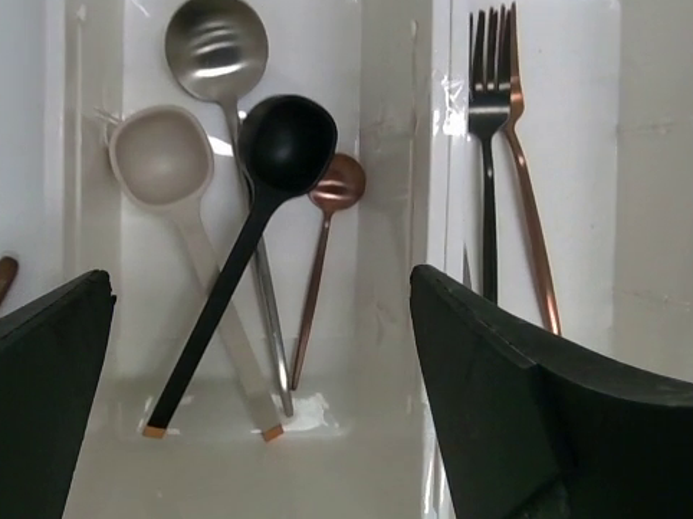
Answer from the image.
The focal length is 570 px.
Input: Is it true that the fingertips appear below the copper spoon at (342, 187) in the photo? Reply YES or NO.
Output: YES.
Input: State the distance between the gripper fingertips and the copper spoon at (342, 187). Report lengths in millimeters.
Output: ~139mm.
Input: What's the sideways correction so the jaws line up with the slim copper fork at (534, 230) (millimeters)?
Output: 140mm to the right.
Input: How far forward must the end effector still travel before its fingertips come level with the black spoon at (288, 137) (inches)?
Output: ~4.3in.
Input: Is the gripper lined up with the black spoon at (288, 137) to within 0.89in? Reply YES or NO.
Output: NO.
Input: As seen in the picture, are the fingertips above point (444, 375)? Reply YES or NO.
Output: YES.
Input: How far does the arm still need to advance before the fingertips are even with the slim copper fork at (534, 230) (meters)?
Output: ~0.101m.
